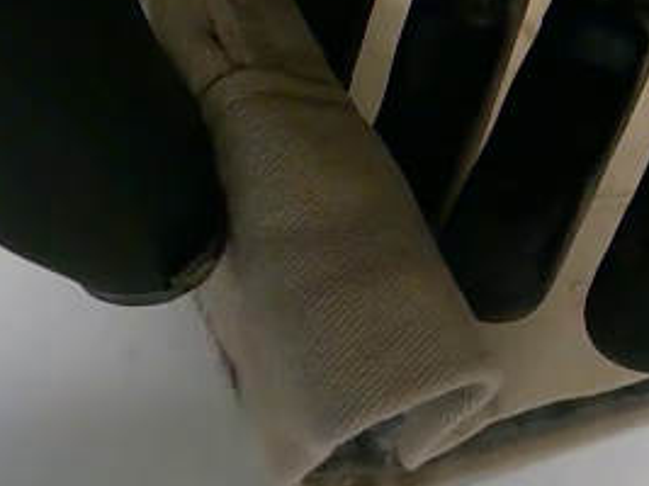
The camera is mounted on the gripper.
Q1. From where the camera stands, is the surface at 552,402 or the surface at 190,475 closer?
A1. That's the surface at 190,475.

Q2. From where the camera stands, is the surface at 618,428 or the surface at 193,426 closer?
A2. That's the surface at 193,426.

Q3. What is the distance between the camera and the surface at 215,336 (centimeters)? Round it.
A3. 19 centimetres or so.

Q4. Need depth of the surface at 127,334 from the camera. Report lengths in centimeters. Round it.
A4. The surface at 127,334 sits about 19 centimetres away.

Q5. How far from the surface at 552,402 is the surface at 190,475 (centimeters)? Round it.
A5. Estimated: 9 centimetres.

